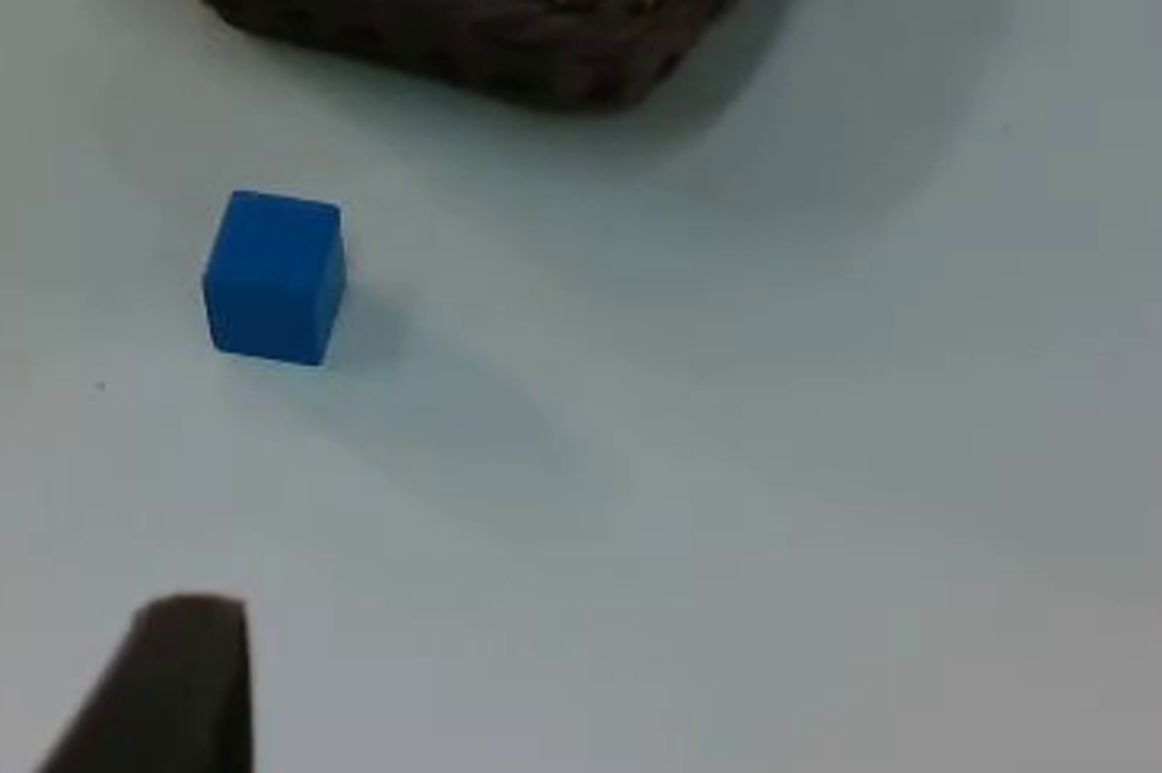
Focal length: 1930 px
Operator: Is the small blue block seen at column 275, row 278 narrow enough to go between the gripper's fingers at their full opening of 2 cm?
1. No 2. Yes
Robot: 1
Operator: Tell me: right or left, which way does the small blue block seen at column 275, row 278 have to move to be centred across the width of the photo?
1. left 2. right
Robot: 2
